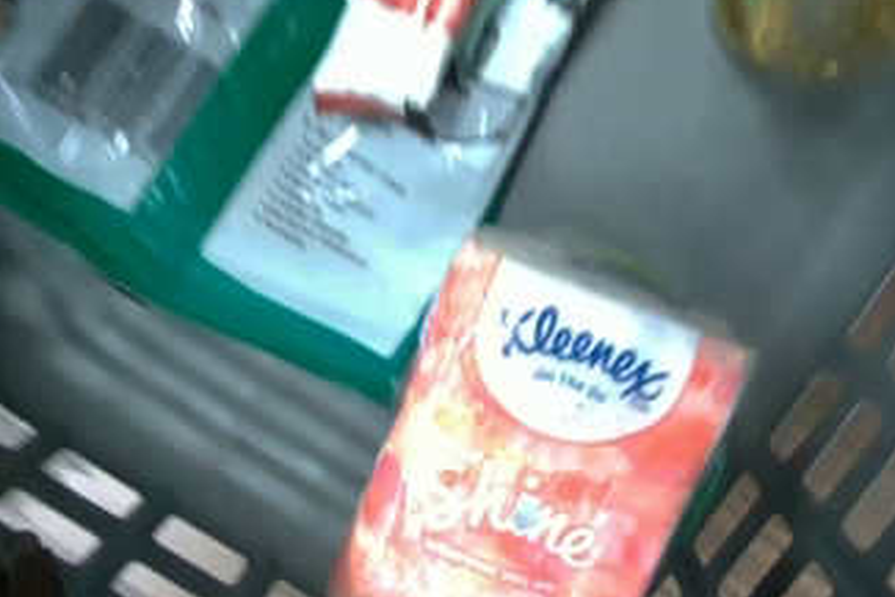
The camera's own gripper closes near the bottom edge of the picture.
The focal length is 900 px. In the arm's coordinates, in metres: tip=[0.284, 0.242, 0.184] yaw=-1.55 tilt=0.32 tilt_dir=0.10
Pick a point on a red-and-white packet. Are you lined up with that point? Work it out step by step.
Red-and-white packet: pixel (573, 388)
Spot straight below the gripper: (532, 414)
Gap right in the image ≈ 0.007 m
Gap up in the image ≈ 0.005 m
Image right, in the arm's axes = (cos(yaw), sin(yaw)) = (cos(-1.55), sin(-1.55)) = (0.021, -1.000)
Image up, in the arm's axes = (-sin(yaw), cos(yaw)) = (1.000, 0.021)
Move = gap right × image right + gap up × image up = 0.007 × (0.021, -1.000) + 0.005 × (1.000, 0.021) = (0.005, -0.007) m
New position = tip + move = (0.284, 0.242) + (0.005, -0.007) = (0.289, 0.235) m
Distance to move = √(0.005² + (-0.007)²) = 0.009 m
Lined up (within 0.02 m)? 0.009 < 0.02, so yes
